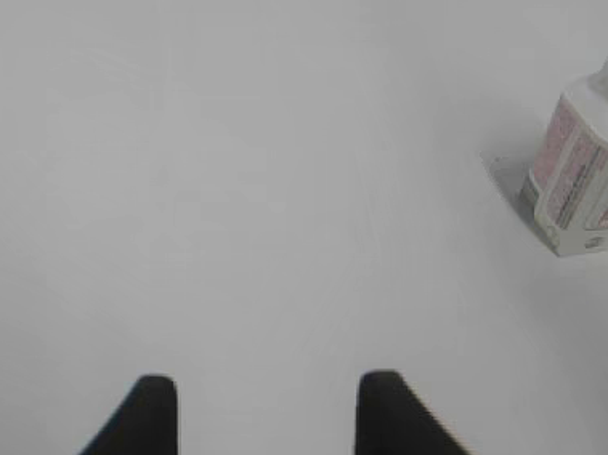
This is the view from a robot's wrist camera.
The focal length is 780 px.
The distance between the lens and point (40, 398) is 0.328 meters.
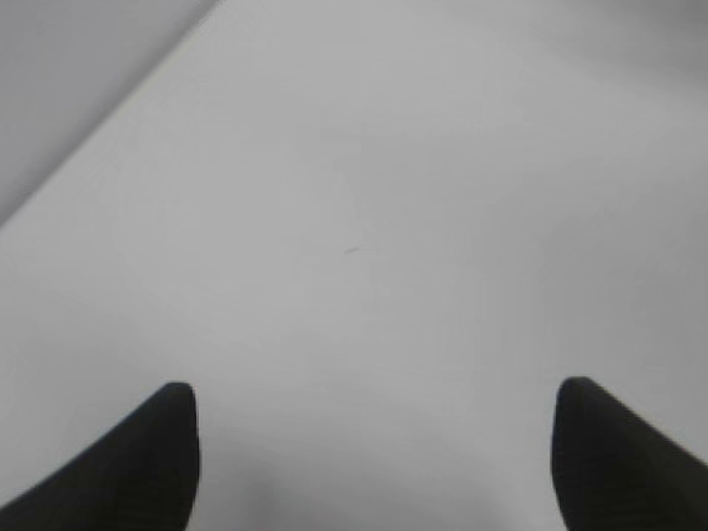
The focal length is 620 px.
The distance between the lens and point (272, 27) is 0.380 meters.
